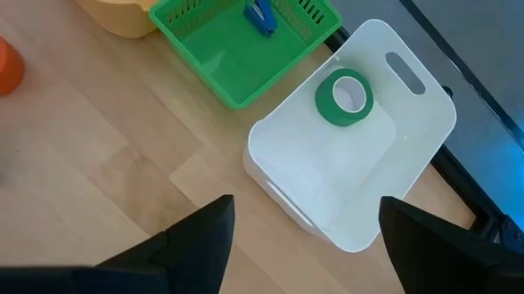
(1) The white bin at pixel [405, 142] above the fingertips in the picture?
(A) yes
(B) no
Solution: A
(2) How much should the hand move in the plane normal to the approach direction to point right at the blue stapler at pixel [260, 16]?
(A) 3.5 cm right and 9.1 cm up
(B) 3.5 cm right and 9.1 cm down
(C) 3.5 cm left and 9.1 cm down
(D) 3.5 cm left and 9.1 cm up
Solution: D
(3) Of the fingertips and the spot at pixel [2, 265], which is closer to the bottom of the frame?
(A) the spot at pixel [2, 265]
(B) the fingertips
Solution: A
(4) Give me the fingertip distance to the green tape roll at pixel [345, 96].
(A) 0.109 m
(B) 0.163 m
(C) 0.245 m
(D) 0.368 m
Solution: C
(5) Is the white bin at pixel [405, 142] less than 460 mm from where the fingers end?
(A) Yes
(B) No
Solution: A
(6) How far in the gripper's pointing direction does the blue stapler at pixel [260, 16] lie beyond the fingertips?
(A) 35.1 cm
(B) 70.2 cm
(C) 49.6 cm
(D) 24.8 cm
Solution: D
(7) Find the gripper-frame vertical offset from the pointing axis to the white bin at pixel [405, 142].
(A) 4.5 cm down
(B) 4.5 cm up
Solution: A
